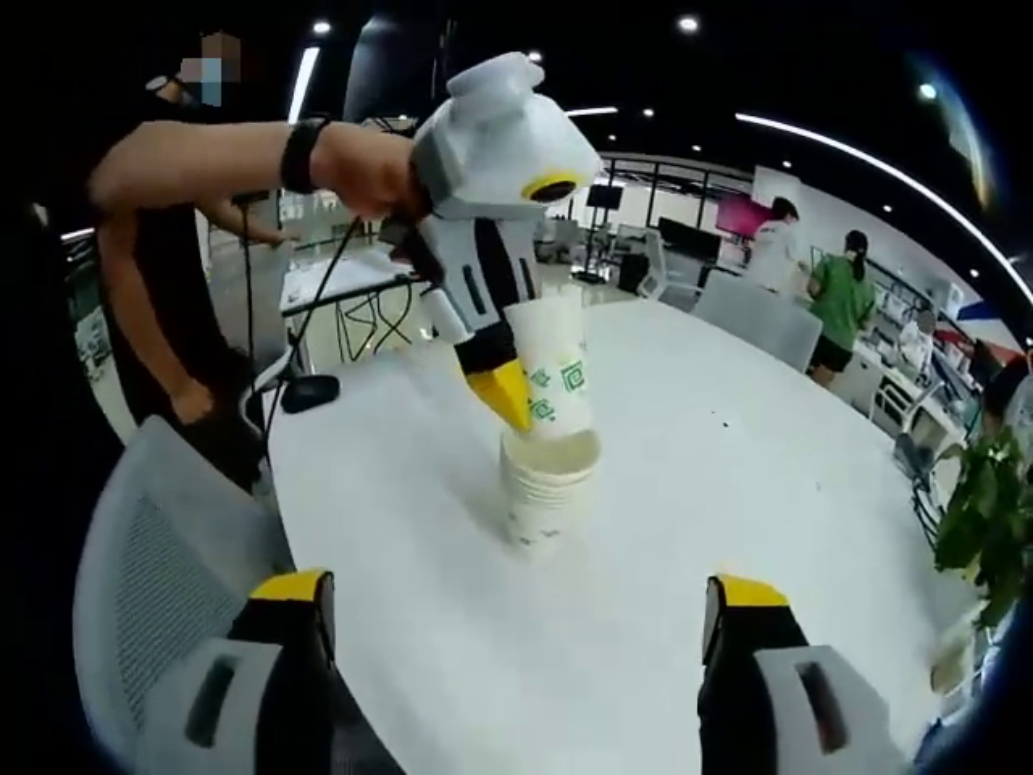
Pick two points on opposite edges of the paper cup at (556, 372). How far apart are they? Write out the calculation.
Actual span ≈ 8.2 cm
Opposite edges: (541, 300), (569, 434)
Span in pixels = √((569 - 541)² + (434 - 300)²) = 137 px
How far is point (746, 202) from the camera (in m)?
1.86
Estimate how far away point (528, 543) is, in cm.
27.4
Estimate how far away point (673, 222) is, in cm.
319.7
